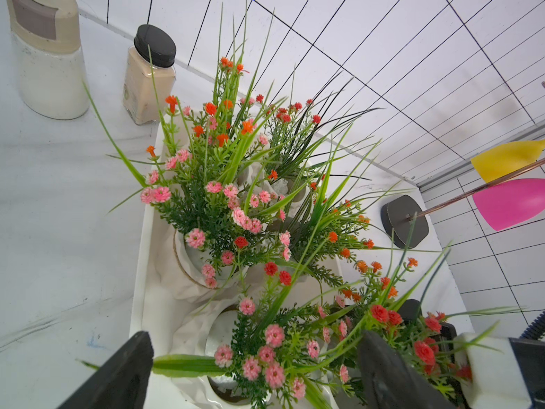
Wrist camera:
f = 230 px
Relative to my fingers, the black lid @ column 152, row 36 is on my left.
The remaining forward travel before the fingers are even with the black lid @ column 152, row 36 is 9.3 in.
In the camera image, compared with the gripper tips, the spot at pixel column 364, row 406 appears lower.
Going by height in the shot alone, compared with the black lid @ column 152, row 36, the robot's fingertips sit lower.
